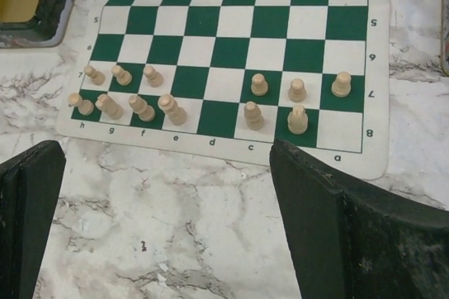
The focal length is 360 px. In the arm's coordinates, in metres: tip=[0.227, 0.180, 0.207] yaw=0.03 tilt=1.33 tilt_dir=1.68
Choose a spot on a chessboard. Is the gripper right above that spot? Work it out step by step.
Chessboard: at (235, 46)
Where the gripper would land: (235, 214)
Error right in the image ≈ 0.013 m
Error up in the image ≈ 0.170 m
Image right, in the arm's axes = (cos(yaw), sin(yaw)) = (cos(0.03), sin(0.03)) = (1.000, 0.030)
Image up, in the arm's axes = (-sin(yaw), cos(yaw)) = (-0.030, 1.000)
Move = error right × image right + error up × image up = 0.013 × (1.000, 0.030) + 0.170 × (-0.030, 1.000) = (0.008, 0.170) m
Target = tip + move = (0.227, 0.180) + (0.008, 0.170) = (0.235, 0.350) m
Length of the move = √(0.008² + 0.170²) = 0.170 m
Lined up (within 0.02 m)? 0.170 ≥ 0.02, so no
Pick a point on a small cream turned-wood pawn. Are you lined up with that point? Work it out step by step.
Small cream turned-wood pawn: at (82, 104)
Where the gripper would land: (235, 214)
Error right in the image ≈ -0.157 m
Error up in the image ≈ 0.122 m
Image right, in the arm's axes = (cos(yaw), sin(yaw)) = (cos(0.03), sin(0.03)) = (1.000, 0.030)
Image up, in the arm's axes = (-sin(yaw), cos(yaw)) = (-0.030, 1.000)
Move = error right × image right + error up × image up = -0.157 × (1.000, 0.030) + 0.122 × (-0.030, 1.000) = (-0.161, 0.117) m
Target = tip + move = (0.227, 0.180) + (-0.161, 0.117) = (0.066, 0.297) m
Length of the move = √((-0.161)² + 0.117²) = 0.199 m
Lined up (within 0.02 m)? 0.199 ≥ 0.02, so no
